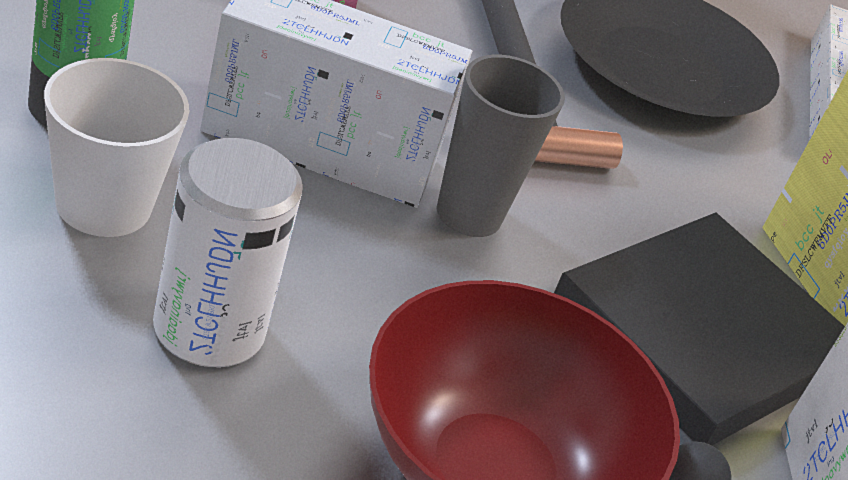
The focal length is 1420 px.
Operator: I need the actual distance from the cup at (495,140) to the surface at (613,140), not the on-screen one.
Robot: Around 171 millimetres, point to point.
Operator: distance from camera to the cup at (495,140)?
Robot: I'd say 895 millimetres.
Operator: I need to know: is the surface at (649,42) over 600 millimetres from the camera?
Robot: Yes
